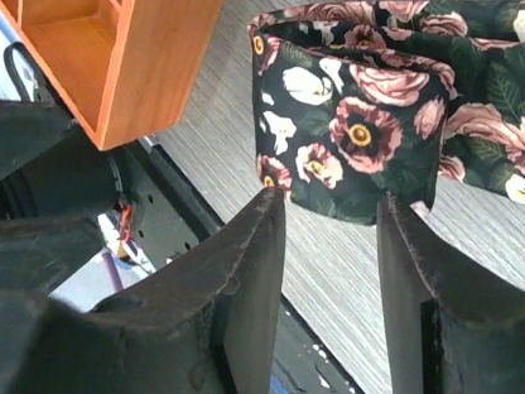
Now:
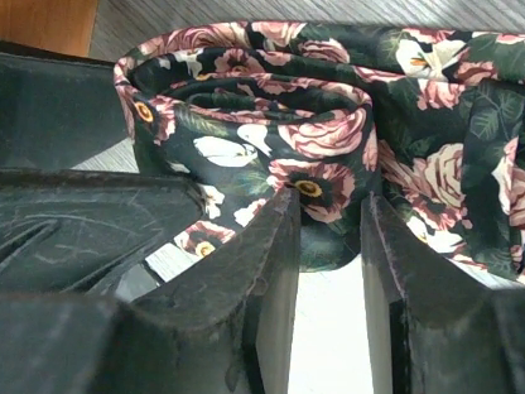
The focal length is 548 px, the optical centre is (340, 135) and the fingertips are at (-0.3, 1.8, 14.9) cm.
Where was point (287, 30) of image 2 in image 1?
[411, 7]
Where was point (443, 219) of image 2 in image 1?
out of view
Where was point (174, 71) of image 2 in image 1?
[310, 36]
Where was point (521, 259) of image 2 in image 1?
out of view
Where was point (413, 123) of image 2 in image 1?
out of view
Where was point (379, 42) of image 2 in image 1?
[498, 13]
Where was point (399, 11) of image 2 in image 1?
out of view
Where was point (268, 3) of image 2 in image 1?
out of view
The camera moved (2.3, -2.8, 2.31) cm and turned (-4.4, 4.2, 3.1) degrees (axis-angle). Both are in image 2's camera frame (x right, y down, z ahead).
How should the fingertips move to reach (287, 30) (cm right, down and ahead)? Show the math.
In image 1: (411, 7)
Lens distortion: small
Corrected for the turn = (411, 7) rotated by (4.4, -4.2, -3.1) degrees = (363, -40)
Disparity in x = 363 - 287 = 76 px
Pixels from centre = 363 - 340 = 23 px
Depth = (focal length × move right - pixels from centre × move ahead) / disparity = (548 × 2.3 - 23 × 2.31) / 76 = (1260.4 - 53.13) / 76 = 1207.27 / 76 = 15.9 cm
Right of the camera = (x - centre x) × depth / focal length = (287 - 340) × 15.9 / 548 = -1.5 cm
Down from the camera = (y - centre y) × depth / focal length = (30 - 135) × 15.9 / 548 = -3.0 cm
Offset = (right, down, depth) - fingertips = (-1.5, -3.0, 15.9) - (-0.3, 1.8, 14.9) = (-1.2, -4.8, 1.0) cm
Is that point where the fingertips would close? no
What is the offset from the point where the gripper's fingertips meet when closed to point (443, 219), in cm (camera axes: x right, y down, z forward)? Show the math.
In image 1: out of view, so can't triangulate
Depth by eye ≈ 14.0 cm
Right of the camera = (x - centre x) × depth / focal length = (443 - 340) × 14.0 / 548 = 2.6 cm
Down from the camera = (y - centre y) × depth / focal length = (219 - 135) × 14.0 / 548 = 2.1 cm
Offset = (right, down, depth) - fingertips = (2.6, 2.1, 14.0) - (-0.3, 1.8, 14.9) = (2.9, 0.3, -0.9) cm
Is that point where the fingertips would close? maybe
